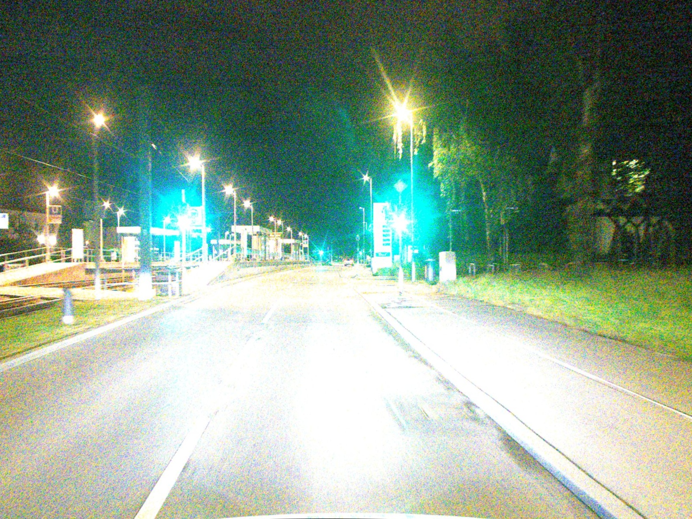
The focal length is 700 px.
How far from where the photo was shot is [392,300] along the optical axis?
2032 cm

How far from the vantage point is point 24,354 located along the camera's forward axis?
30.0 feet

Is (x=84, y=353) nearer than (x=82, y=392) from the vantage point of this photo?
No

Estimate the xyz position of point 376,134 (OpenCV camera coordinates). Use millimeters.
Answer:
(2125, -8369, 49199)

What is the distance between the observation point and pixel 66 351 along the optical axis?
393 inches

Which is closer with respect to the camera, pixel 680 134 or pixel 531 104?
pixel 680 134

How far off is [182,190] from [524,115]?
51.6 feet

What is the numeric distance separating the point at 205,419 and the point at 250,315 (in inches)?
397

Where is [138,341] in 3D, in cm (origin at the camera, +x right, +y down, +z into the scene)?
(-338, 127, 1129)

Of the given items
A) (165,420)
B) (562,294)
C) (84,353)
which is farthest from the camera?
(562,294)

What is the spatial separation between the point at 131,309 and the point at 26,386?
8.66 m

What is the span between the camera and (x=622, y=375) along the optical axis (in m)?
8.20

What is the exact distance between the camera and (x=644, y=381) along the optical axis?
780cm

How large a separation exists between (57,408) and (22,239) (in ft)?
210

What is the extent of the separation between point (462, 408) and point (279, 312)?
34.6ft

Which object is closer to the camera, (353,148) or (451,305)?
(451,305)

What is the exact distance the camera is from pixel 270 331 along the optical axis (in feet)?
43.2

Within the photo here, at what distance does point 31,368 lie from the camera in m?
8.67

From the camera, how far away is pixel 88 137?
1950 centimetres

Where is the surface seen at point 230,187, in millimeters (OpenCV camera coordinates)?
(-6928, -4106, 41704)

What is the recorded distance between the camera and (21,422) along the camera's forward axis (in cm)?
598

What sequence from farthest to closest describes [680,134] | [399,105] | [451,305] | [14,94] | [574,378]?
[399,105], [680,134], [14,94], [451,305], [574,378]

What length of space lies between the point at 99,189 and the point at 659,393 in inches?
688
